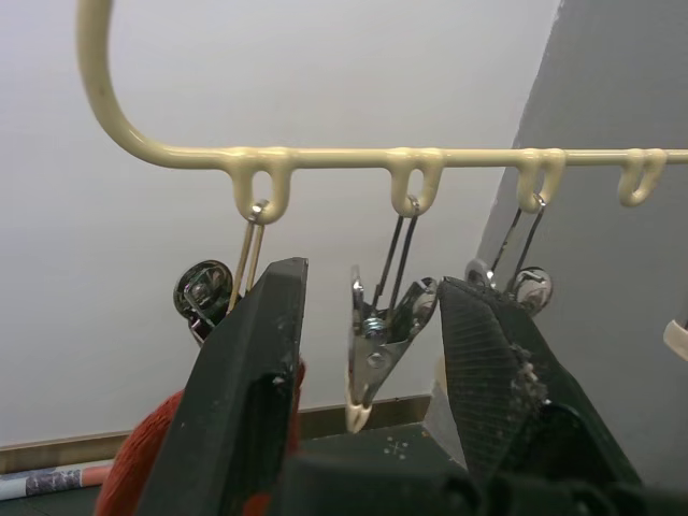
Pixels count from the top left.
Prompt: How much extra distance from the camera does the spot at column 163, row 152 have compared with the spot at column 549, row 419? I need it in centimeters.
Response: 7.0 cm

Prompt: I want to know how far the spot at column 538, row 69 is from the camera. I need it in centimeters.
Response: 82.7 cm

Prompt: Compute the depth of the spot at column 493, row 338 in camera coordinates. I need it in centimeters.
Response: 7.6 cm

Prompt: Camera distance of the spot at column 303, row 471? I need it in centimeters.
Response: 4.7 cm

Prompt: What depth would a depth sensor at the camera report for the spot at column 133, row 132? I need it in centimeters.
Response: 12.7 cm

